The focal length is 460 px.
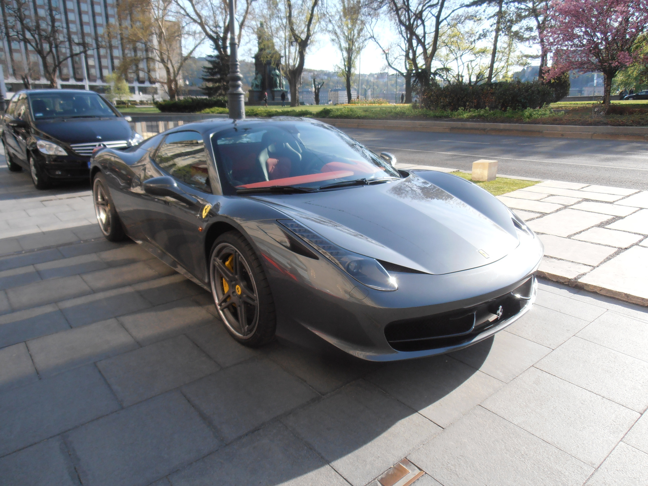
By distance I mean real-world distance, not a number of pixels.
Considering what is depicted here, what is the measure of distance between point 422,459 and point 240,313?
1361mm

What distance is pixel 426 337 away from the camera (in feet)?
7.40

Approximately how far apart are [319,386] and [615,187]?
677 cm

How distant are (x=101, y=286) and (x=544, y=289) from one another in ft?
11.8

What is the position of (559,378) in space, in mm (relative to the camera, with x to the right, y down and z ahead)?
(1261, 723, 2475)

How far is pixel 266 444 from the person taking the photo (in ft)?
6.68

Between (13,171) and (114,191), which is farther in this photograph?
(13,171)

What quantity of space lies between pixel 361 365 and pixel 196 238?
1.40 m

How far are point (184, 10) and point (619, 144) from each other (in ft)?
107

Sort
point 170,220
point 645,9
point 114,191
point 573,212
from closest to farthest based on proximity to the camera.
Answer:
point 170,220, point 114,191, point 573,212, point 645,9

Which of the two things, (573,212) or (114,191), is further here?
(573,212)

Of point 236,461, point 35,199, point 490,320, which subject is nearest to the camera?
point 236,461

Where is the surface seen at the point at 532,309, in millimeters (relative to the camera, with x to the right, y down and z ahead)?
(1482, 474, 3287)

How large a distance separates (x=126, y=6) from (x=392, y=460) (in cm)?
4228

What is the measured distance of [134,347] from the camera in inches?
114

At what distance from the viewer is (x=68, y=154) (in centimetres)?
759

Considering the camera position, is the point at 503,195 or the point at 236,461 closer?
the point at 236,461

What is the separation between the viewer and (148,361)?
273cm

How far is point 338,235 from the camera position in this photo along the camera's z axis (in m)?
2.44

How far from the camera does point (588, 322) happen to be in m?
3.08

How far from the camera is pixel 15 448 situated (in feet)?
6.64

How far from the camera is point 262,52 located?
39562 mm

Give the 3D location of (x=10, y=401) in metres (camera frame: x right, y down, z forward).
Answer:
(-1.60, 0.81, 2.36)
